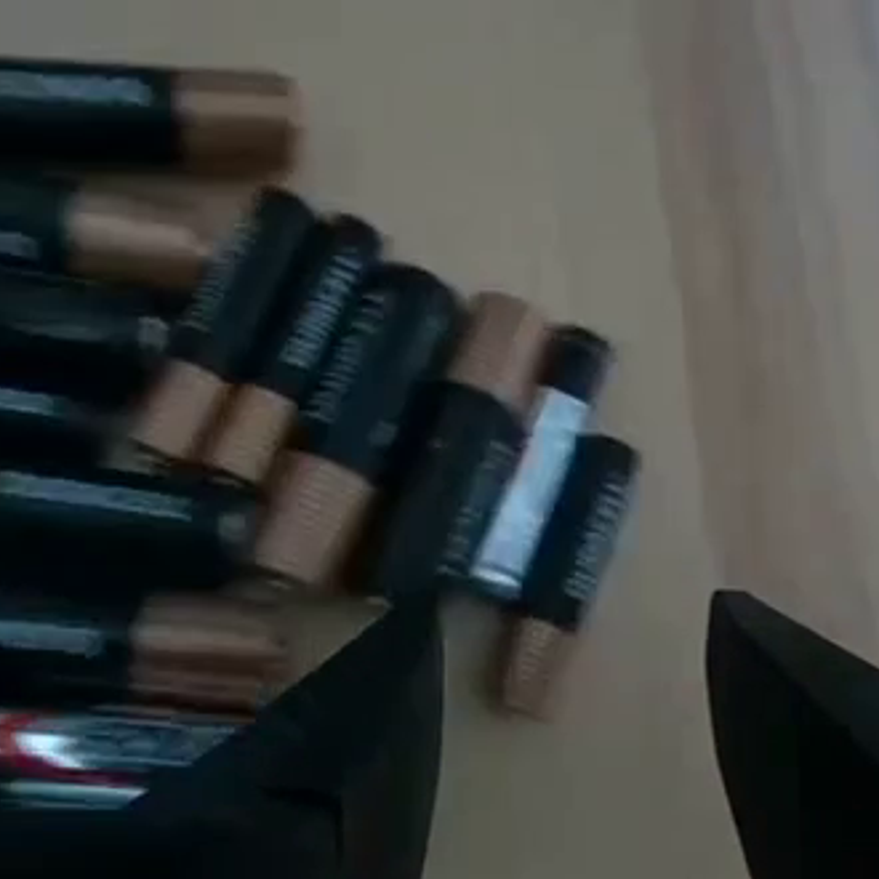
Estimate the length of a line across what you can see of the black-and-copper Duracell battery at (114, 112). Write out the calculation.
Real size ≈ 1.3 cm
Endpoints: (112, 163), (117, 65)
Apparent size = √((117 - 112)² + (163 - 65)²) = 98 px
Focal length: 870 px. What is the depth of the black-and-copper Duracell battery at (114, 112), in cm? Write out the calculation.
Depth = focal length × real size / apparent size = 870 × 1.3 / 98 = 11.5 cm
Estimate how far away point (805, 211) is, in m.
0.161
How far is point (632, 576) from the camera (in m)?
0.136
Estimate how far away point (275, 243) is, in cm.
12.5
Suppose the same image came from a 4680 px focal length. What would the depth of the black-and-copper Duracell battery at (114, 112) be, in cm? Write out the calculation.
Depth = focal length × real size / apparent size = 4680 × 1.3 / 98 = 62.1 cm
